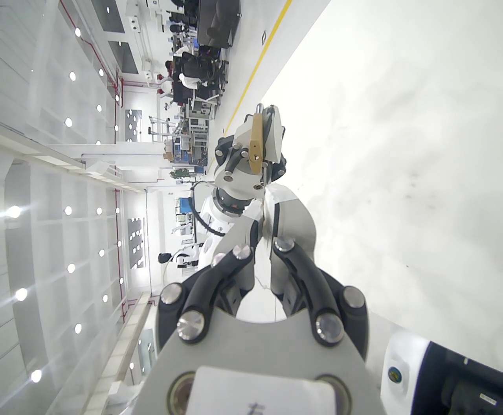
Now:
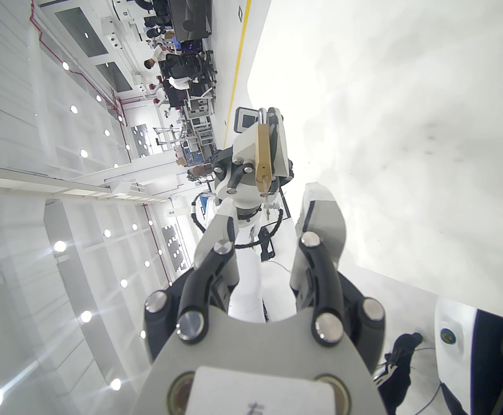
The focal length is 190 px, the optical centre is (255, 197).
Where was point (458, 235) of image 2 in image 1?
[422, 270]
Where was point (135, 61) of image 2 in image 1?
[149, 48]
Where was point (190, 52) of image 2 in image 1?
[207, 57]
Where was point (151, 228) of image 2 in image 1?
[116, 216]
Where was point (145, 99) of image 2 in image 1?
[148, 86]
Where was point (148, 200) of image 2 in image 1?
[122, 186]
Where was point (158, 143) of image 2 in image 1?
[149, 132]
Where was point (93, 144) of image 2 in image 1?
[81, 116]
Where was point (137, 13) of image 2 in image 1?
[166, 5]
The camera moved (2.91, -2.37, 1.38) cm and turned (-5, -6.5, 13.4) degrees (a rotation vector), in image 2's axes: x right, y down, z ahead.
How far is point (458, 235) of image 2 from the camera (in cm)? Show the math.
In image 1: (422, 270)
Lens distortion: too large to triangulate
Estimated depth: about 20.4 cm
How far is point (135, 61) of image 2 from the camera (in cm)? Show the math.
In image 1: (149, 48)
Lens distortion: too large to triangulate
Estimated depth: about 512.8 cm
